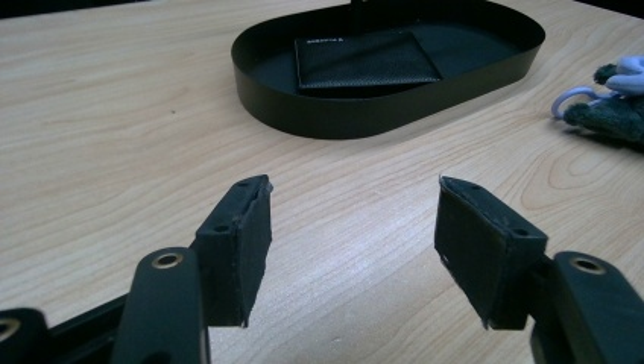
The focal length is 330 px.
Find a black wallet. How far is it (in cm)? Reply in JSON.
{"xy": [365, 59], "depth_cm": 26.4}
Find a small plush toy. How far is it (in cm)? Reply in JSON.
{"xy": [617, 106], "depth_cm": 21.7}
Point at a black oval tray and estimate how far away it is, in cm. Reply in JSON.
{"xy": [342, 120], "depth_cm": 21.4}
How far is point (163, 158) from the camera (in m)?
0.205
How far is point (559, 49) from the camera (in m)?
0.346
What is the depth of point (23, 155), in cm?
20.2
